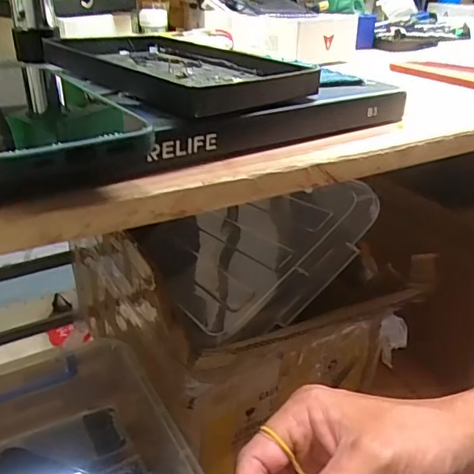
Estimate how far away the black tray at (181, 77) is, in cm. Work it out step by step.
Opposite edges: (44, 39), (314, 94)
True size: about 17.9 cm
Size in the image = sqrt((314 - 44)^2 + (94 - 39)^2) = 276 px
Focal length: about 500 px
Distance = focal length * true size / size in the image = 500 * 17.9 / 276 = 32.4 cm
